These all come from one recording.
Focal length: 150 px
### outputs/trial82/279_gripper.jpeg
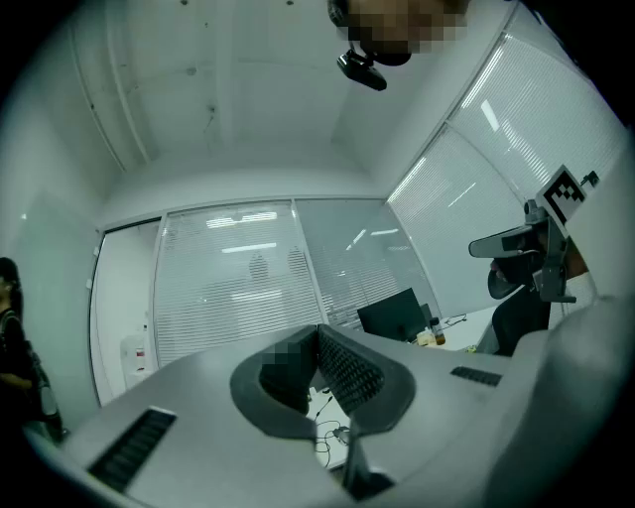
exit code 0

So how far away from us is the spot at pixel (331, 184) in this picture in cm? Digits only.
177

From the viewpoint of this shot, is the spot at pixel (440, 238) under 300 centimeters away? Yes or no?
Yes.

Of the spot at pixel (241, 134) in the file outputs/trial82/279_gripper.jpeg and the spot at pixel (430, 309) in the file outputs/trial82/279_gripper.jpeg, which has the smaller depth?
spot at pixel (430, 309) in the file outputs/trial82/279_gripper.jpeg

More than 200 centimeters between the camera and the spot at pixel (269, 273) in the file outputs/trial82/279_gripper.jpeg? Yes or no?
No.

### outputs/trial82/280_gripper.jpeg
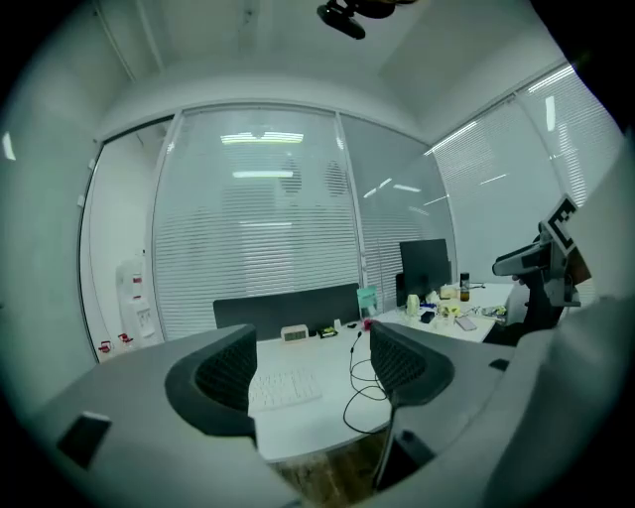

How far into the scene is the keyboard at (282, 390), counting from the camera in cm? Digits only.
39

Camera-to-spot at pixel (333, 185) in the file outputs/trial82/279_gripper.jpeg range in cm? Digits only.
177

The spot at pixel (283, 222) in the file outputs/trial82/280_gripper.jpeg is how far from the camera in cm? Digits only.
85

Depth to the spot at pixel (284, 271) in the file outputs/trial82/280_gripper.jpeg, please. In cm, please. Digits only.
83

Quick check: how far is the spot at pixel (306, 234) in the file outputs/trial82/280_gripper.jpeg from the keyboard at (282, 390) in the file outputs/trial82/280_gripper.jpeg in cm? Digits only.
76

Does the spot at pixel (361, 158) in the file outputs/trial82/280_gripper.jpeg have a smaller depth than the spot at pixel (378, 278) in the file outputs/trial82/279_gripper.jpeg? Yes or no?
Yes.

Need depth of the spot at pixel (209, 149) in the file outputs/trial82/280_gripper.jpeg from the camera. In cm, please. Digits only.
74

